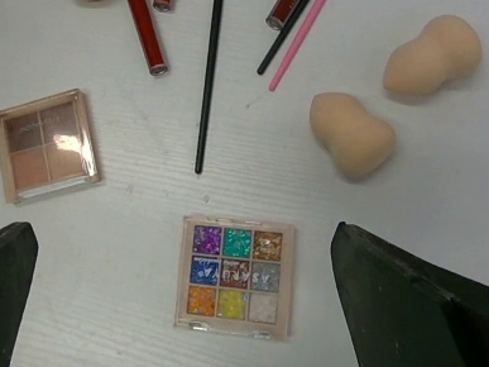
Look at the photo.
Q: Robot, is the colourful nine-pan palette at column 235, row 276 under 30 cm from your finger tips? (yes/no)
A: yes
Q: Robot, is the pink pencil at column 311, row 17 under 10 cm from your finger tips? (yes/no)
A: no
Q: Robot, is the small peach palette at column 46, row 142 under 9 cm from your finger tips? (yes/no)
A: no
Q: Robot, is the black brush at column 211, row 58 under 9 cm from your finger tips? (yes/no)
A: no
